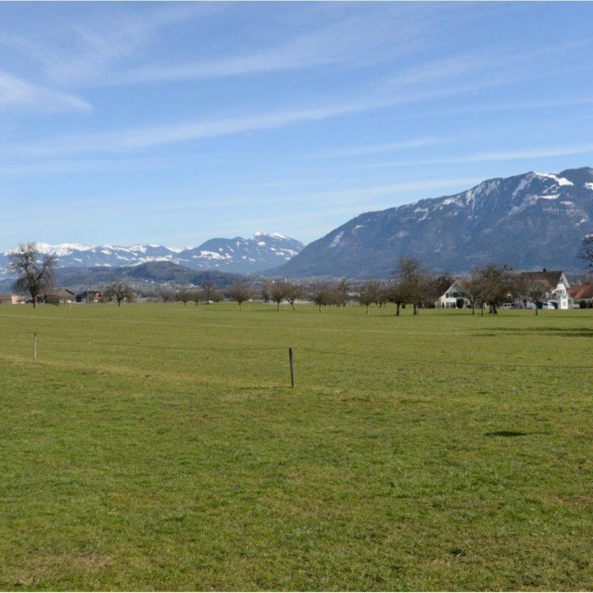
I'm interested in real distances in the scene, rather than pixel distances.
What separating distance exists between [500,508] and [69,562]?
23.1 feet

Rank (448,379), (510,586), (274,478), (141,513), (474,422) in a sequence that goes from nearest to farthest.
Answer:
(510,586) < (141,513) < (274,478) < (474,422) < (448,379)

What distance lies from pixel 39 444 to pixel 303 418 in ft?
24.6

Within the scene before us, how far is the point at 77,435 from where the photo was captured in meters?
18.0

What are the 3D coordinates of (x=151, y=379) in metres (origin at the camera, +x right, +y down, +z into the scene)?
(-6.28, 3.59, 29.36)

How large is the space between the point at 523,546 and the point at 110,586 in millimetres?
5838

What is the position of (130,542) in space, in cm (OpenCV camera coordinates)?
(-253, 375, 1033)

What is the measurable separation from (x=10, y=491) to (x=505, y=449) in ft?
35.3

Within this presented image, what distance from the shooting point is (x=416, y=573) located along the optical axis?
906 centimetres

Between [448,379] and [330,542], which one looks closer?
[330,542]

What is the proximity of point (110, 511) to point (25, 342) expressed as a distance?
44408 millimetres

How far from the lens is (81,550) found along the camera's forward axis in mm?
10031

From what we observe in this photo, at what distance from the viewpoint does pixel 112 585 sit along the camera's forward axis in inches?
348

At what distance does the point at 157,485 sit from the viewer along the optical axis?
13.3m

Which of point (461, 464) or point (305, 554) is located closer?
point (305, 554)

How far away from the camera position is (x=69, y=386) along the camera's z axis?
27078mm

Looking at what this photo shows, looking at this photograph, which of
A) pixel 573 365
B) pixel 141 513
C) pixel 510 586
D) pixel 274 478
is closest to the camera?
pixel 510 586

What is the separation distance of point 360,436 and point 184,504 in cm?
667

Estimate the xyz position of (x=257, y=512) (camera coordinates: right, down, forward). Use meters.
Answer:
(-0.67, 3.69, 11.55)

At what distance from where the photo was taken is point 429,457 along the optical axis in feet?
50.1

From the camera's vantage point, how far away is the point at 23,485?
1338cm

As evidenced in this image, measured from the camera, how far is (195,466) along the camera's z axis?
48.3 ft

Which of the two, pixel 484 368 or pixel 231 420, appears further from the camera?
pixel 484 368
